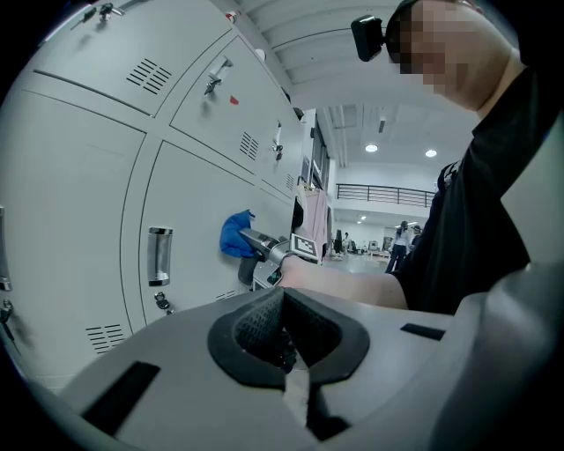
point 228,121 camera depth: 26.9 centimetres
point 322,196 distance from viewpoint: 133.6 centimetres
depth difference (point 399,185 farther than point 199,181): 411.6 centimetres
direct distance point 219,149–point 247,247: 23.6 centimetres
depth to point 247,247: 29.3 centimetres
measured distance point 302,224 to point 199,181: 101.5 centimetres
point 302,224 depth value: 118.6 centimetres
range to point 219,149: 26.7 centimetres
